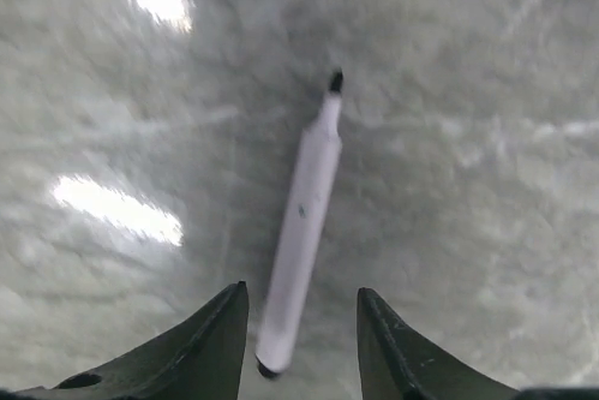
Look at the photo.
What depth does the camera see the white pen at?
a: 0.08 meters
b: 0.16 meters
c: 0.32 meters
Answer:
b
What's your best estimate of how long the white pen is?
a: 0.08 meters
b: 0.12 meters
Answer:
b
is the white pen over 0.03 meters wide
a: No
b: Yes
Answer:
a
